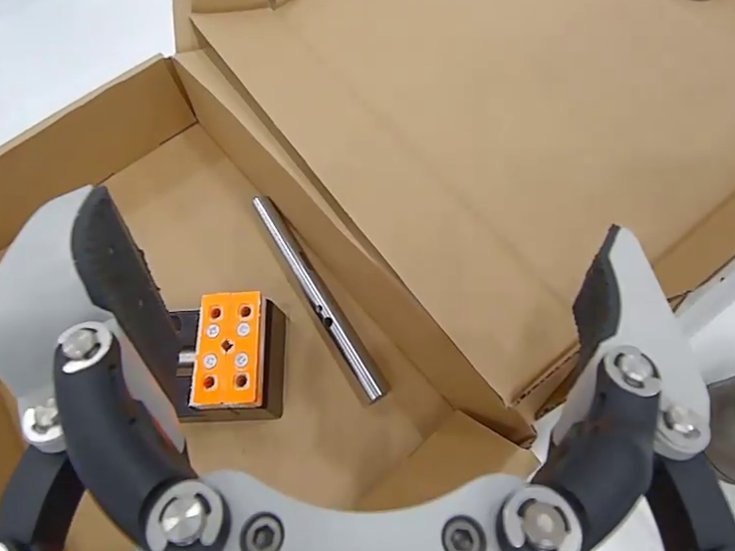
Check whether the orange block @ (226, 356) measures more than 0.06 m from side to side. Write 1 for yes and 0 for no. 0
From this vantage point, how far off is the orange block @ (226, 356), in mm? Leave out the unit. 235
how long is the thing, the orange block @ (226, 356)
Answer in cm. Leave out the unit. 5.7
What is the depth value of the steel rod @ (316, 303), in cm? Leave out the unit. 28.6
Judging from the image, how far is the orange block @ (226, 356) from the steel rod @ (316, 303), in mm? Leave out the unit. 67
